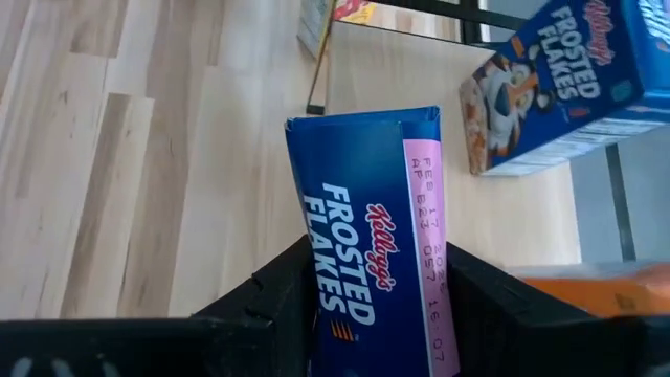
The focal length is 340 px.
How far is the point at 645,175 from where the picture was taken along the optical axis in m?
1.617

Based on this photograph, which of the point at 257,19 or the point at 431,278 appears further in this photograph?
the point at 257,19

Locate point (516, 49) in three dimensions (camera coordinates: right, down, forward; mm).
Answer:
(103, -83, 198)

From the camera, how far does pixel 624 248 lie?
1.495m

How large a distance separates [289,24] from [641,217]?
187.8 centimetres

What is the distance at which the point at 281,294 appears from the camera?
0.067 metres

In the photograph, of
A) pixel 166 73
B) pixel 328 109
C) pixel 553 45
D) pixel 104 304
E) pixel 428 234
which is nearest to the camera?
pixel 428 234

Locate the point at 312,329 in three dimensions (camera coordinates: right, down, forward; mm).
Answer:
(-8, 37, 90)

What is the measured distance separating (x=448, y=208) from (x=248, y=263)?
8.13 inches

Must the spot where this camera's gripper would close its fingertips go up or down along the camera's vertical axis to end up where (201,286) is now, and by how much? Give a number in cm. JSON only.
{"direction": "down", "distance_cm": 7.4}

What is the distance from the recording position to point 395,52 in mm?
253

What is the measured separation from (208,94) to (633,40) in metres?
0.354

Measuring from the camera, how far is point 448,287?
0.082 m

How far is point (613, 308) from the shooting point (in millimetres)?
122

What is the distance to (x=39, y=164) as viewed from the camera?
317 mm

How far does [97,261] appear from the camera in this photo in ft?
1.018

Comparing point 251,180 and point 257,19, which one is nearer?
point 251,180

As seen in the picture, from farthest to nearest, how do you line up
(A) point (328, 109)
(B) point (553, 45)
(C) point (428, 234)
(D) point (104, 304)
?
1. (D) point (104, 304)
2. (A) point (328, 109)
3. (B) point (553, 45)
4. (C) point (428, 234)

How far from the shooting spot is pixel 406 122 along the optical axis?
7.3 cm

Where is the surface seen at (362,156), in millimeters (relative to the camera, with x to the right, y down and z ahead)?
(5, -7, 75)

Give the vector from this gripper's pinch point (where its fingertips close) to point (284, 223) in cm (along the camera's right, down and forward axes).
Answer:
(-7.1, 1.7, 24.6)

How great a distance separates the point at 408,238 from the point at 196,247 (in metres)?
0.304

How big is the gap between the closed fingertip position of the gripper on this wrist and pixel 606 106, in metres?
0.123

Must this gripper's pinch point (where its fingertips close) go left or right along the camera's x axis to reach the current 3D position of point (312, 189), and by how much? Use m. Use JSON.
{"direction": "left", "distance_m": 0.017}

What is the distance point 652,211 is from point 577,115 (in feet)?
6.436

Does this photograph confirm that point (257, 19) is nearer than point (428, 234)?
No

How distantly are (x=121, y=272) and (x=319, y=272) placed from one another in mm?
311
